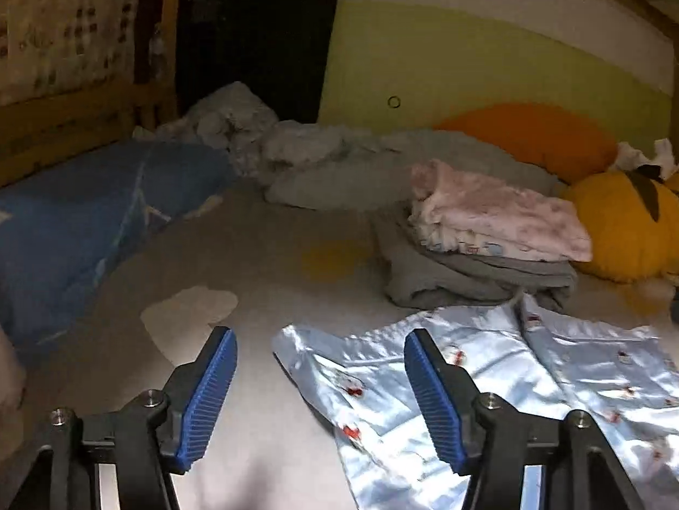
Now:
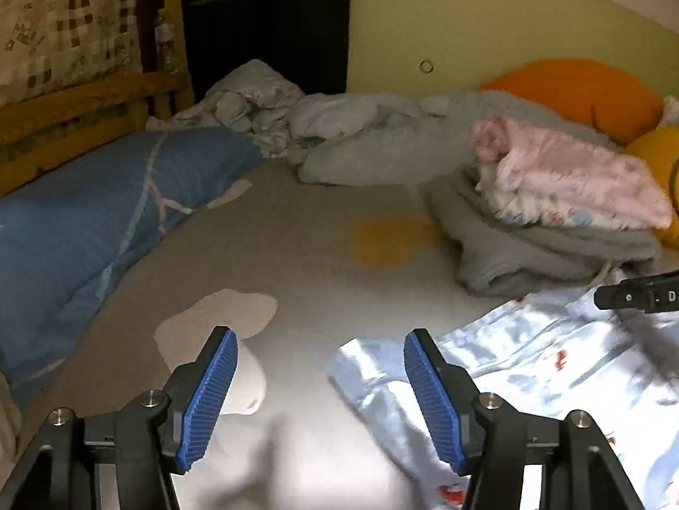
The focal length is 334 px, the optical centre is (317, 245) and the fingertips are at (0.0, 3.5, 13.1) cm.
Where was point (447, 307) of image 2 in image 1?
[373, 312]
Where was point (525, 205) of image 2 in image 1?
[444, 236]
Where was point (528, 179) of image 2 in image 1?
[446, 216]
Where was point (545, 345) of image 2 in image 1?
[446, 346]
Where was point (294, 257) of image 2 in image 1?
[255, 265]
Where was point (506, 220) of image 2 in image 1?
[429, 247]
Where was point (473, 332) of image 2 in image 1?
[389, 332]
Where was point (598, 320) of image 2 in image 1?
[493, 331]
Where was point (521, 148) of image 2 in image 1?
[444, 190]
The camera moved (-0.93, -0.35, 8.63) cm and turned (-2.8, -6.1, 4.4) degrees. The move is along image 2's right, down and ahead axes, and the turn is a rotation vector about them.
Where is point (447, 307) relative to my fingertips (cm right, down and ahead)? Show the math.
Match in image 1: (373, 312)
Lens distortion: too large to triangulate
Depth ~ 28.1 cm
Right of the camera ~ 11.8 cm
Down from the camera ~ 5.6 cm
Offset = (right, down, depth) - fingertips = (11.8, 5.6, 28.1) - (0.0, 3.5, 13.1) = (11.8, 2.1, 15.0) cm
Is that point where the fingertips would close? no
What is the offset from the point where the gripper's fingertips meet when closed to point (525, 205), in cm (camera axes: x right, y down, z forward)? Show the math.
Match in image 1: (444, 236)
Lens distortion: too large to triangulate
Depth ~ 27.3 cm
Right of the camera ~ 19.9 cm
Down from the camera ~ -3.8 cm
Offset = (right, down, depth) - fingertips = (19.9, -3.8, 27.3) - (0.0, 3.5, 13.1) = (19.9, -7.3, 14.2) cm
Is that point where the fingertips would close? no
